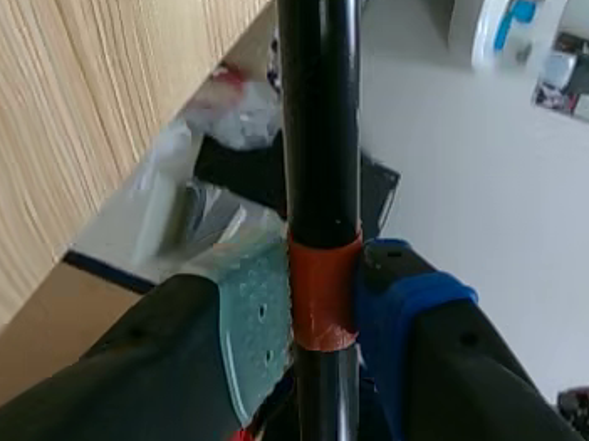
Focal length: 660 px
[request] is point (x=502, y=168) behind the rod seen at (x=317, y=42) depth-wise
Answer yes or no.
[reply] Yes.
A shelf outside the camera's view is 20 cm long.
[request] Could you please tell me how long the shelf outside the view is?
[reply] It is 20 cm long.
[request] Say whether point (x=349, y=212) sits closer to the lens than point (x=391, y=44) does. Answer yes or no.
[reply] Yes.
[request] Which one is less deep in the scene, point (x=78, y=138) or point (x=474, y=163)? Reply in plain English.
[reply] Between point (x=474, y=163) and point (x=78, y=138), the nearer to the camera turns out to be point (x=78, y=138).
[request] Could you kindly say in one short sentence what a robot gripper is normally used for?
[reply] It is normally used for grasping and holding objects.
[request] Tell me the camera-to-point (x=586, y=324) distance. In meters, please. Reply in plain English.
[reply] Relative to the camera, point (x=586, y=324) sits at a depth of 2.05 m.
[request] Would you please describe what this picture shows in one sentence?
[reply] A close-up view shows a gripper with two dark fingers around a shiny black rod with an orange-red band, above a pale surface with blurry clutter and light wood grain at the upper left.
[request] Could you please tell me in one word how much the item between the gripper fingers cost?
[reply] Unknown.
